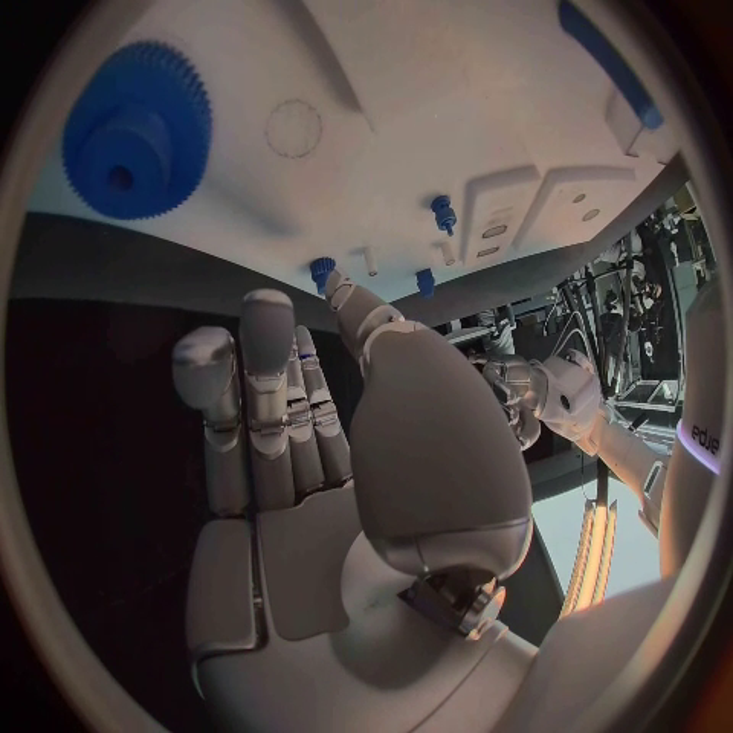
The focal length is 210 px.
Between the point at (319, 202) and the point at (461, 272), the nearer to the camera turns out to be the point at (319, 202).
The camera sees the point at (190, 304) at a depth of 0.160 m.
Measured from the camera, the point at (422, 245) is 0.170 m away.
